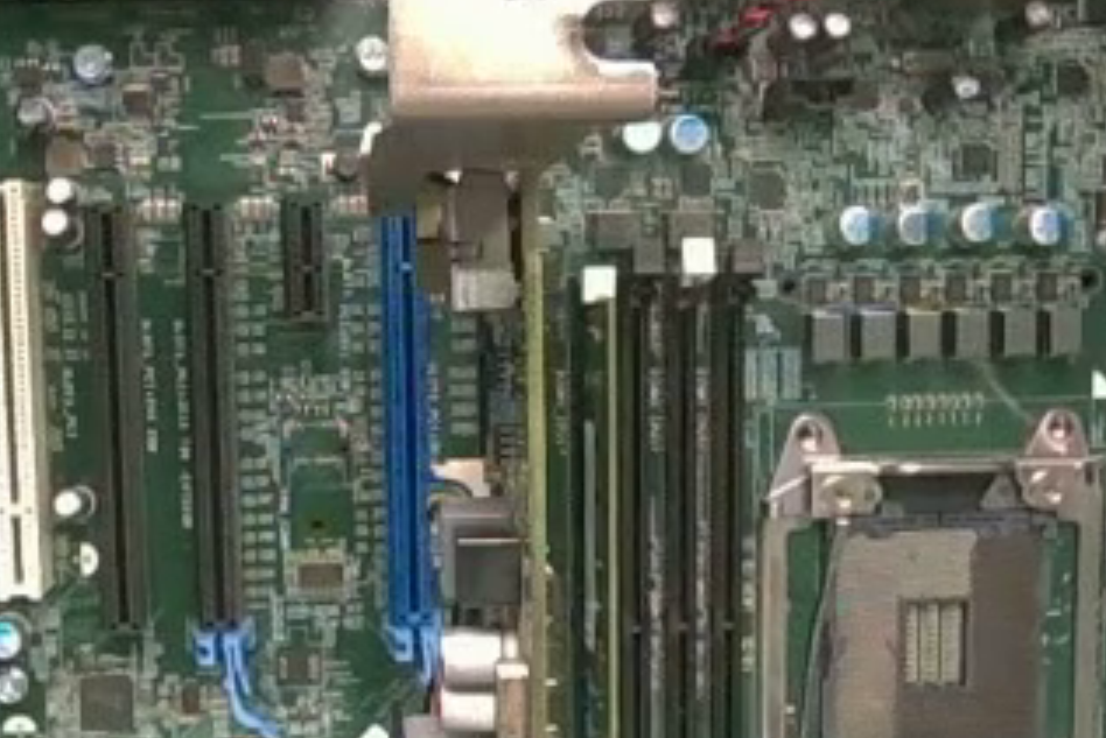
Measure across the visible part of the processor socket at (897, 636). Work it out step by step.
Actual size: about 7.7 cm
Opposite edges: (757, 639), (1100, 634)
Apparent size = sqrt((1100 - 757)^2 + (639 - 634)^2) = 343 px
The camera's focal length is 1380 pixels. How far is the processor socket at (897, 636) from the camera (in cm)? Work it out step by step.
Depth = focal length * actual size / apparent size = 1380 * 7.7 / 343 = 31.0 cm
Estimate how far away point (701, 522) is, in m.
0.298
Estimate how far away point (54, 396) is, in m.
0.290
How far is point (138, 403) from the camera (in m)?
0.291
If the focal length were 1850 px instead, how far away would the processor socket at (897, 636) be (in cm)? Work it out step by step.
Depth = focal length * actual size / apparent size = 1850 * 7.7 / 343 = 41.5 cm
